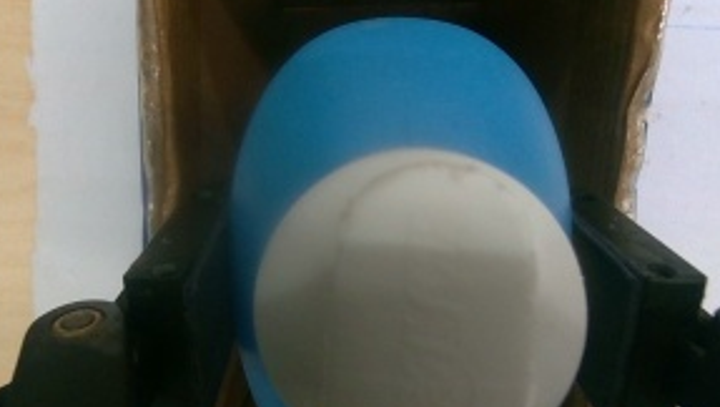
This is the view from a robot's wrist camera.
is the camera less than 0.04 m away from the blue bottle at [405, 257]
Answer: no
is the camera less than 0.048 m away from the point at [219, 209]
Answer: no
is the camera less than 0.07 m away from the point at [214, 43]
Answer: no
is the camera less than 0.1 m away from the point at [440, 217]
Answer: yes
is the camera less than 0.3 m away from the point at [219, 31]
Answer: yes
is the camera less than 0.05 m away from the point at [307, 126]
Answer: no
